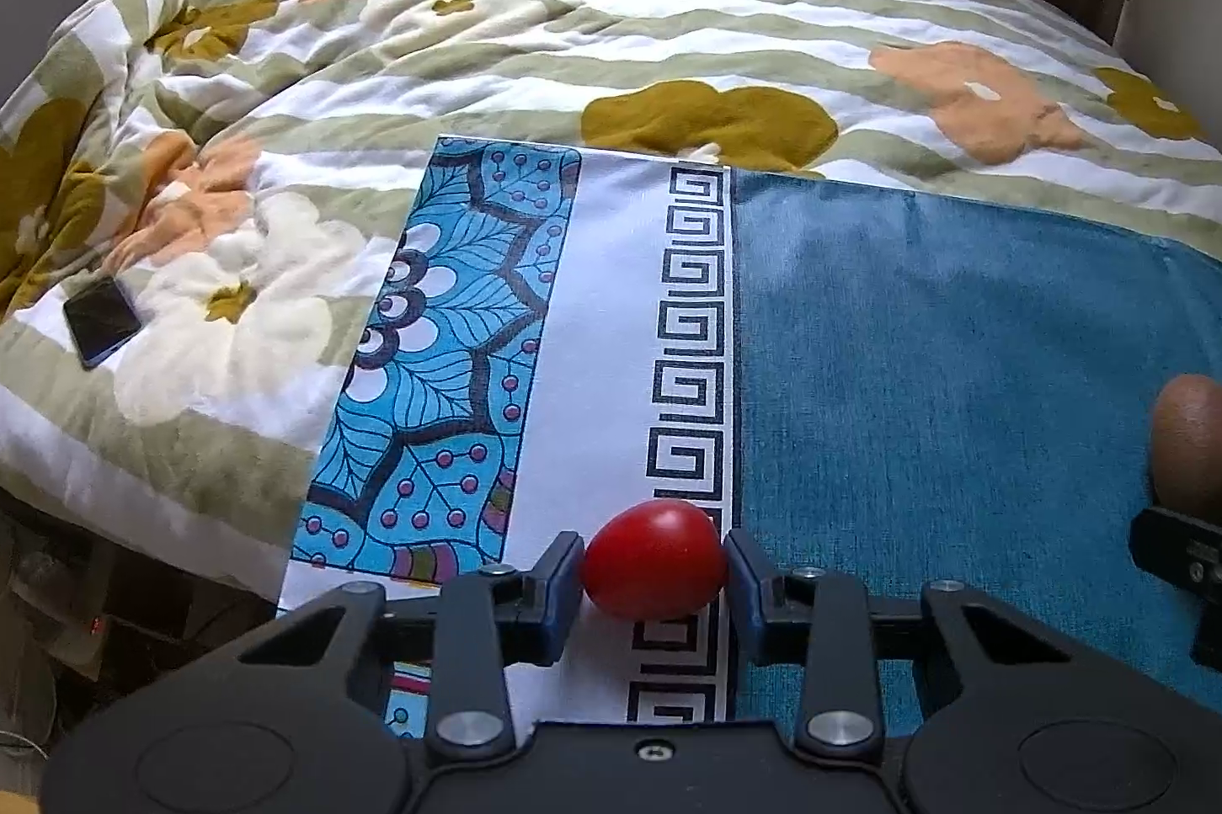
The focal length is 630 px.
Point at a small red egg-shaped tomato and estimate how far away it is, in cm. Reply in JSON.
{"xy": [652, 561], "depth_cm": 13.6}
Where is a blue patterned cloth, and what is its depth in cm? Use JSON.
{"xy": [962, 361], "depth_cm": 20.2}
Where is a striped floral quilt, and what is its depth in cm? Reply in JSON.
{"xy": [667, 41], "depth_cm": 66.4}
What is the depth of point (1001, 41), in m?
0.710
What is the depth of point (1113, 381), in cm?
19.8
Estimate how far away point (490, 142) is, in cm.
24.2
